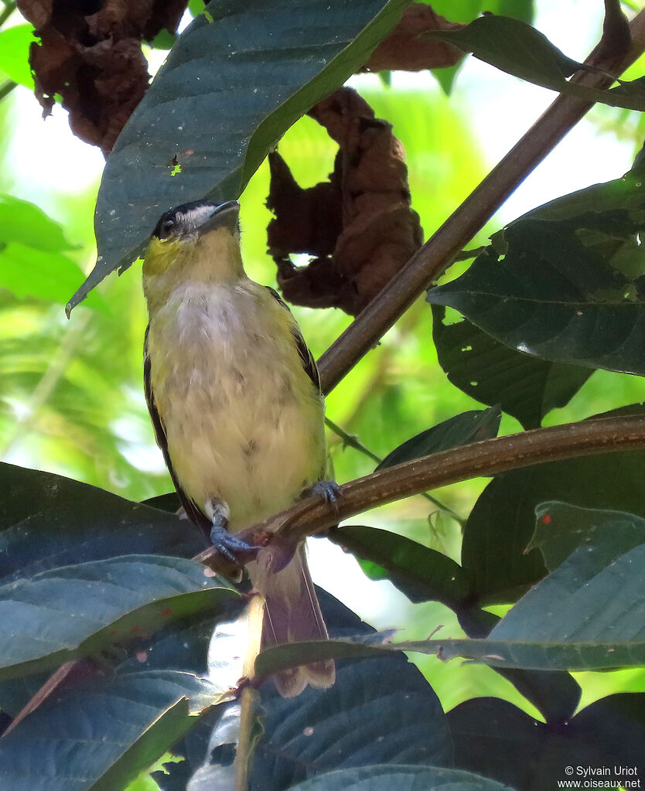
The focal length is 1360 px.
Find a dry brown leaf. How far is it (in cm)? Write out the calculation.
Position in the image: (344, 213)
Edge pixels: (327, 306), (365, 102)
Apparent size = sqrt((365 - 327)**2 + (306 - 102)**2) = 208 px
Physical size ~ 6.6 cm
Distance from the camera = focal length * physical size / apparent size = 1360 * 6.6 / 208 = 43.2 cm
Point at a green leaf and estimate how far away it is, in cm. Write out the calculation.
Position in the image: (503, 372)
Edge pixels: (432, 337), (567, 402)
Apparent size = sqrt((567 - 432)**2 + (402 - 337)**2) = 150 px
Physical size ~ 4.4 cm
Distance from the camera = focal length * physical size / apparent size = 1360 * 4.4 / 150 = 39.9 cm
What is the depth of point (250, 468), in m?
0.470
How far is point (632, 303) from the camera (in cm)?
34.6
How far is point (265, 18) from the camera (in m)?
0.348
